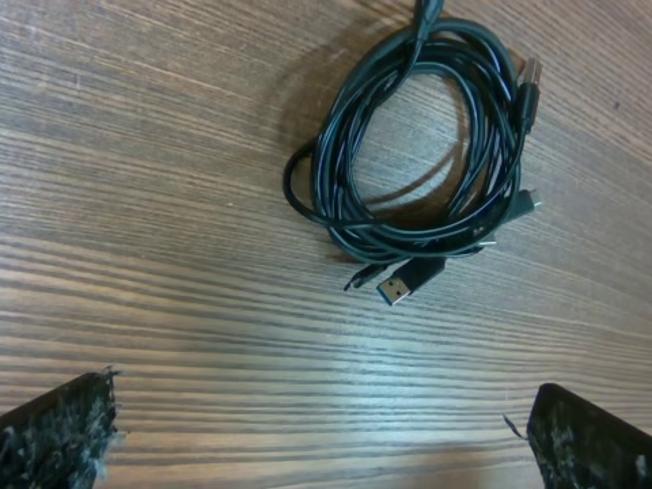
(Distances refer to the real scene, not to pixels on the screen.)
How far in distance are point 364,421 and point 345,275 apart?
0.372ft

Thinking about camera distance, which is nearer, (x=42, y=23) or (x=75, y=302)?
(x=42, y=23)

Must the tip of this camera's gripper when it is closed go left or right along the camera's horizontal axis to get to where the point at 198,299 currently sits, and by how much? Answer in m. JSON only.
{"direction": "left", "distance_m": 0.057}

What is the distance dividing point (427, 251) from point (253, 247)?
8.3 centimetres

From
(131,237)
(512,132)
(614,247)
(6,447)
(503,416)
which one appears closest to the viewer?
(6,447)

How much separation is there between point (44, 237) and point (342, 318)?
14.4 centimetres

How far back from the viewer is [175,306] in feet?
0.651

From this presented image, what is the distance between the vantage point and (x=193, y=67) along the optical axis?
0.162 metres

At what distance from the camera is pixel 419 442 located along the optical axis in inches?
12.35

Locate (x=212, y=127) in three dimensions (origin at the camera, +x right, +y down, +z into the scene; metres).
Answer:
(-0.045, -0.046, 0.173)

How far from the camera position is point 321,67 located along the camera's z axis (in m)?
0.179

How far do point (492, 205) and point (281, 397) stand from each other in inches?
6.06

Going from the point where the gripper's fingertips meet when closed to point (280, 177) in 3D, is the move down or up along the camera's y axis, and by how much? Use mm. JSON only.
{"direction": "up", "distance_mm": 63}

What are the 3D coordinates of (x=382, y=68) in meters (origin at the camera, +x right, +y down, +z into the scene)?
(0.023, -0.071, 0.178)

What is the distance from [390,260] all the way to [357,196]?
4.0 cm

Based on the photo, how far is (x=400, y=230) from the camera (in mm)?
201

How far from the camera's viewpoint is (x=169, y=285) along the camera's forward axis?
0.193 metres

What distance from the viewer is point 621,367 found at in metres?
0.384

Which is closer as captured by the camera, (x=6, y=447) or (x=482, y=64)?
(x=6, y=447)

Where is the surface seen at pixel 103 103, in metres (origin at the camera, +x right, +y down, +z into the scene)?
(-0.079, -0.050, 0.156)

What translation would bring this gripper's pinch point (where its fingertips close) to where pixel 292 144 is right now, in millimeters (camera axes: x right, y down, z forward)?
(-13, -77, 93)

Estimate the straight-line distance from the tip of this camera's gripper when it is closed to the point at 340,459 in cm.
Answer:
22.2

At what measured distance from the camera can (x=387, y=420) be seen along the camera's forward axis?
0.951 ft

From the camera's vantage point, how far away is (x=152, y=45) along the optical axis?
154 mm

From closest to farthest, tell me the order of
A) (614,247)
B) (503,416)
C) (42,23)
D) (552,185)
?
(42,23) < (552,185) < (614,247) < (503,416)

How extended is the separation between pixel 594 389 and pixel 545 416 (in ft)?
1.180
